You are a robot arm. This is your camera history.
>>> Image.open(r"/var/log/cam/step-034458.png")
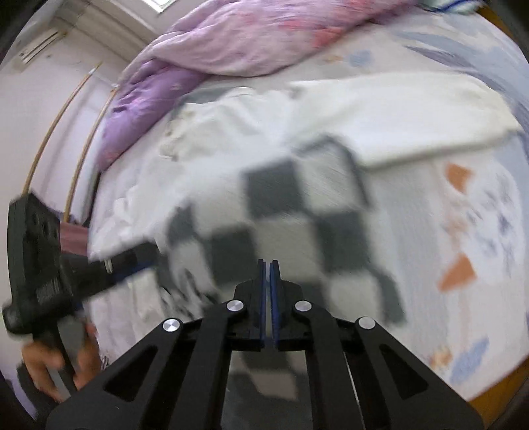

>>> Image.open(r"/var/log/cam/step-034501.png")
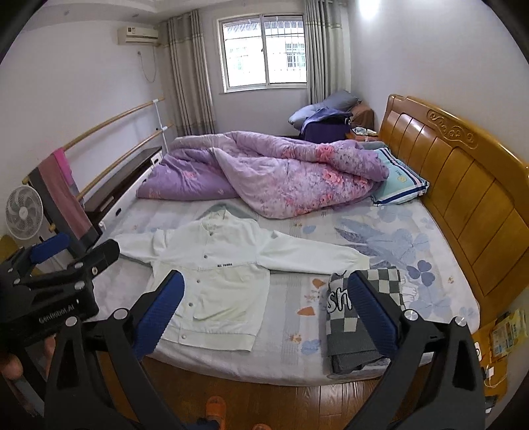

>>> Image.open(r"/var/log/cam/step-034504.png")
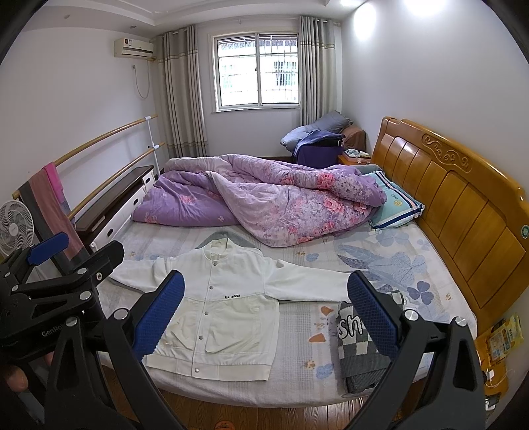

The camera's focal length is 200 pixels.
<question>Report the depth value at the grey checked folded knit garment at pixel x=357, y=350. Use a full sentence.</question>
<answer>In camera coordinates, the grey checked folded knit garment at pixel x=357, y=350 has a depth of 517 millimetres.</answer>
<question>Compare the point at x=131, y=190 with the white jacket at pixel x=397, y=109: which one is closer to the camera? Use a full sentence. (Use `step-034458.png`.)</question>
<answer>In the comparison between the point at x=131, y=190 and the white jacket at pixel x=397, y=109, the closer to the camera is the white jacket at pixel x=397, y=109.</answer>
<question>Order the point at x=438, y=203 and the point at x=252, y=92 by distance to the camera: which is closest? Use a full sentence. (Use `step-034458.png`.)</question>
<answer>The point at x=438, y=203 and the point at x=252, y=92 differ in depth, and the closer of them is the point at x=438, y=203.</answer>
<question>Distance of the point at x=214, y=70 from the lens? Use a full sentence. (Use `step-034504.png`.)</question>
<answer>The distance between the lens and the point at x=214, y=70 is 2707 millimetres.</answer>
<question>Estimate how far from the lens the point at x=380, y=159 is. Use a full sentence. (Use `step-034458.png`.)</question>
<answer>The camera is separated from the point at x=380, y=159 by 239 millimetres.</answer>
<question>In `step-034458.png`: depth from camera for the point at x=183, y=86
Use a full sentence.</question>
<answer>Judging by eye, the point at x=183, y=86 is 547 millimetres from the camera.</answer>
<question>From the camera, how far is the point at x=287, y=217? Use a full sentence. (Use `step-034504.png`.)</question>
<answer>Along the camera's viewing axis, the point at x=287, y=217 is 1084 millimetres out.</answer>
